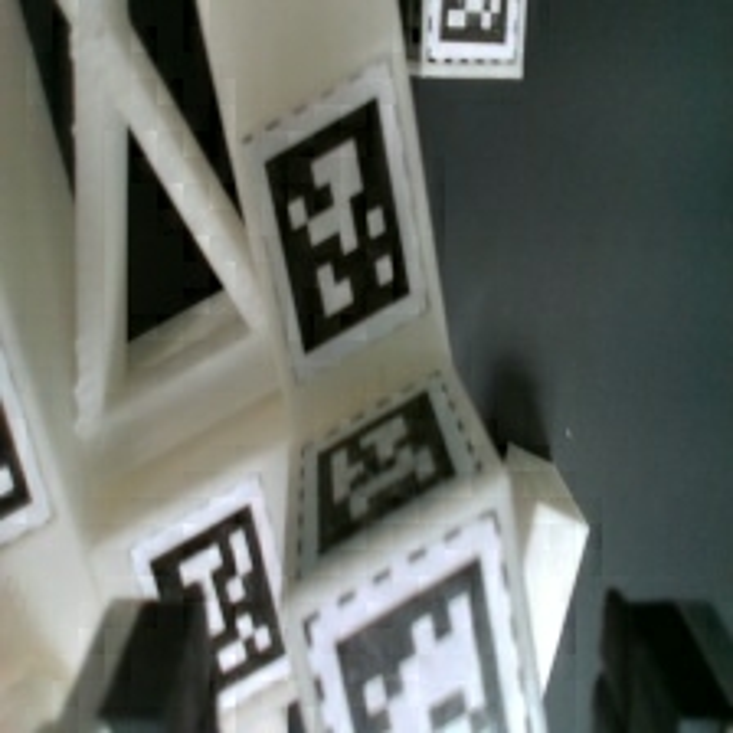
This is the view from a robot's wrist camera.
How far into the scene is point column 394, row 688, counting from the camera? 2.7 in.
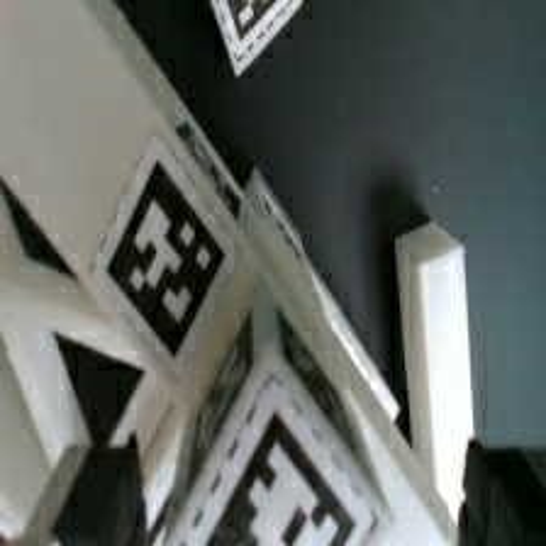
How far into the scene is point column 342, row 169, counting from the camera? 7.7 in.
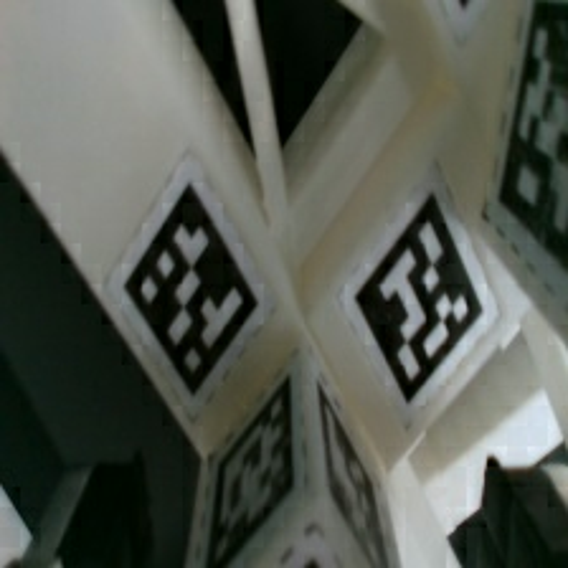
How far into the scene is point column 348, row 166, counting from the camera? 3.4 in.
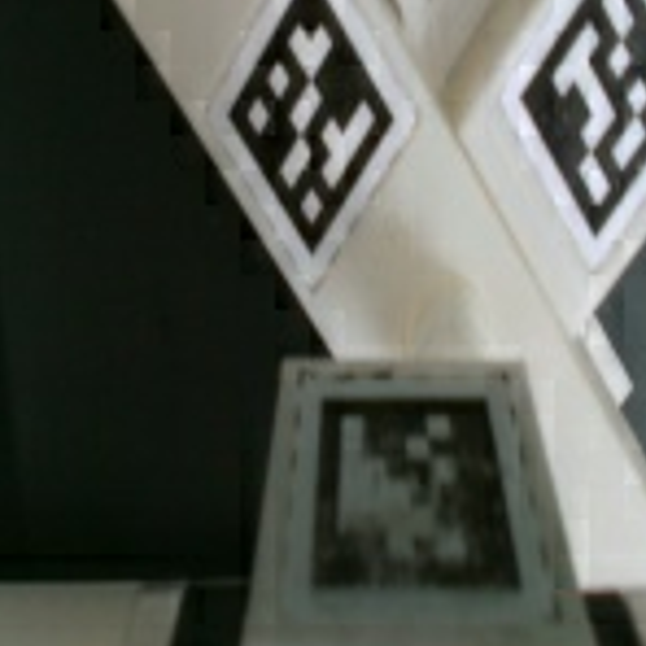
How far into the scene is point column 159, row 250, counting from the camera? 9.0 in.
